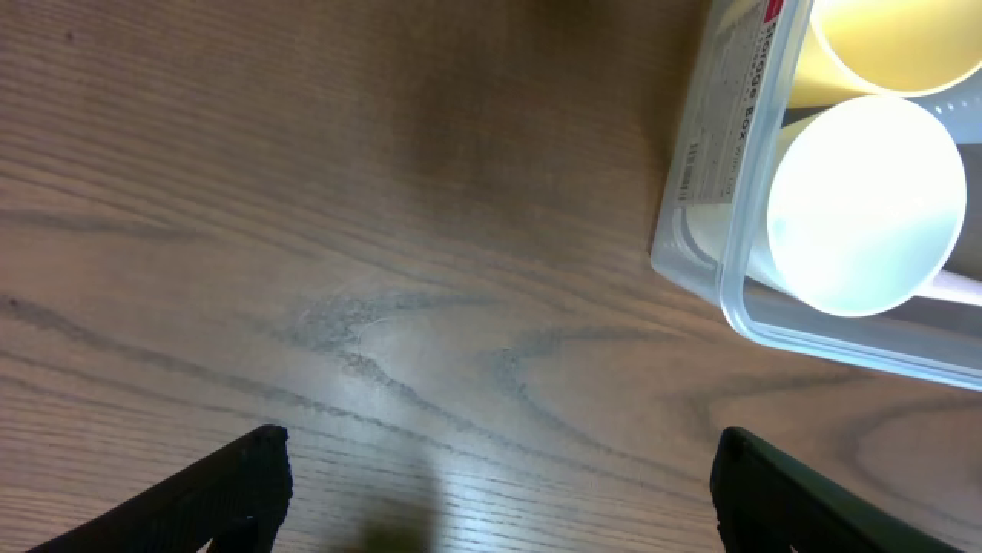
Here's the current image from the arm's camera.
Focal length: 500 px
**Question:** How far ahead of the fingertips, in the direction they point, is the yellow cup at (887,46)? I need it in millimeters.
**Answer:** 142 mm

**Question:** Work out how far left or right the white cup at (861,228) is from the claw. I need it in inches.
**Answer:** right: 5.4 in

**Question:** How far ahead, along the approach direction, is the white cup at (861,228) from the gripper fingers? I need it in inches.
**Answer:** 4.1 in

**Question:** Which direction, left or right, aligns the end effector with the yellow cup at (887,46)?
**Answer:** right

